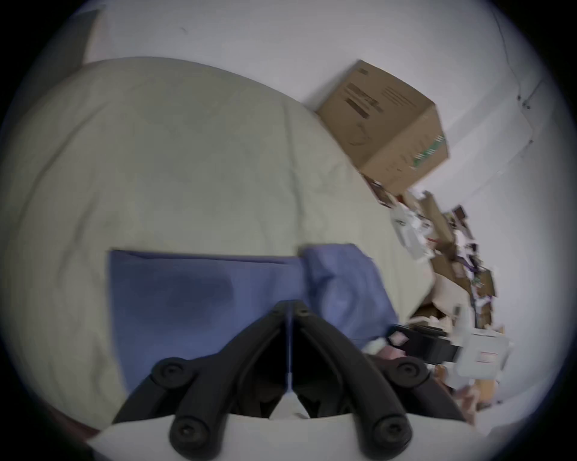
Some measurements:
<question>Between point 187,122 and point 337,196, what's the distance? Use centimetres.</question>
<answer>Approximately 38.2 cm.</answer>
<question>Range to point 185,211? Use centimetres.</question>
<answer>Approximately 17.8 cm.</answer>
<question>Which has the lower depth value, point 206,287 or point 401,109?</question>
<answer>Point 206,287.</answer>
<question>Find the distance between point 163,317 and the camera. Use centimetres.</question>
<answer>Approximately 10.9 cm.</answer>
